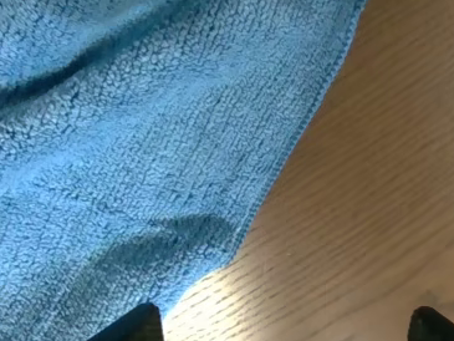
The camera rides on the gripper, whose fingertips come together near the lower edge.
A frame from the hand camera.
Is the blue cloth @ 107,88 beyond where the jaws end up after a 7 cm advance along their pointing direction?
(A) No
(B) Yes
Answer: (B)
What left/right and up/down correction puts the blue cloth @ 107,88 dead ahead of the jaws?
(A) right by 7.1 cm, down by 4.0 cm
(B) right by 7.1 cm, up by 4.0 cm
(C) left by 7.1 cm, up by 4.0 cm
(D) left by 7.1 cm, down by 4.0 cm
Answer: (C)
